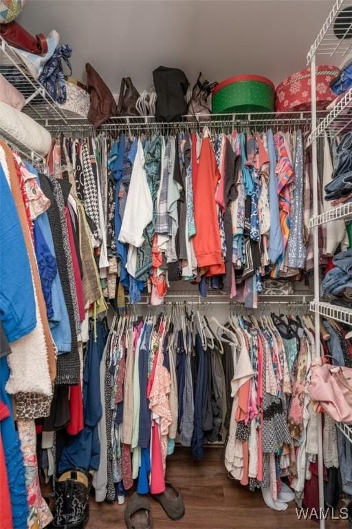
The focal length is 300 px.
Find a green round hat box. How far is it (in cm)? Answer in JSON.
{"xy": [243, 95], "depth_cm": 178.1}
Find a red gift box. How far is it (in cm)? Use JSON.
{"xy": [302, 89], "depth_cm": 176.9}
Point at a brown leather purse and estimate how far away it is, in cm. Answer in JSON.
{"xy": [99, 98], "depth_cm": 183.1}
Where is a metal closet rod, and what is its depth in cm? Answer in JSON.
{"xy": [185, 121], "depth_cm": 192.5}
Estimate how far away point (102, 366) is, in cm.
178.8
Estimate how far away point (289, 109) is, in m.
1.820
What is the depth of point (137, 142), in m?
1.826
